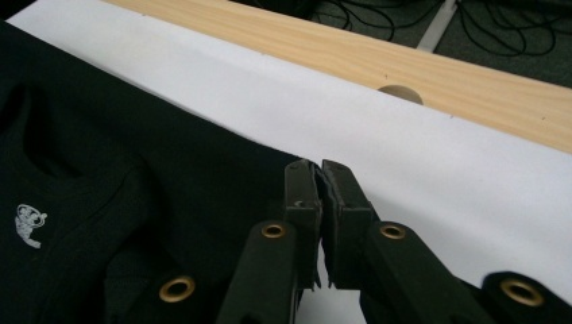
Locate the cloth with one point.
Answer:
(136, 168)

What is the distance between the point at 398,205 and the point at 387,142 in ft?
0.185

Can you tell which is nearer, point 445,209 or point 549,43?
point 445,209

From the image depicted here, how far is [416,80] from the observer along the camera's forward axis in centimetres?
30.3

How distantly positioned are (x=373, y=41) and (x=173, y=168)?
0.275 m

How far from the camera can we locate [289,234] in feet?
0.219

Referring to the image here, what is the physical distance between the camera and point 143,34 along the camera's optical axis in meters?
0.373

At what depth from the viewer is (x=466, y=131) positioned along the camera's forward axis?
23.8 cm

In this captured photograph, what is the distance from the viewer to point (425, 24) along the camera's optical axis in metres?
1.347

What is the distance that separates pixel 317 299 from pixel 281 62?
0.230 meters

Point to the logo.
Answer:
[27, 224]

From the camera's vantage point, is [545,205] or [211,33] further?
[211,33]

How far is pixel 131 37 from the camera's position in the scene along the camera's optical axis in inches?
14.70

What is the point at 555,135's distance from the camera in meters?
0.249

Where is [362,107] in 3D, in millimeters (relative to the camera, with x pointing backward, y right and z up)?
(-265, 69, 49)

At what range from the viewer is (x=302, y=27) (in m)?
0.374

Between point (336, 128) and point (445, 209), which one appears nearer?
point (445, 209)

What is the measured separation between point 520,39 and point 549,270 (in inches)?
56.54

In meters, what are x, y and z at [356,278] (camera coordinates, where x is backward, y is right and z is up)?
(-0.076, 0.019, -0.030)
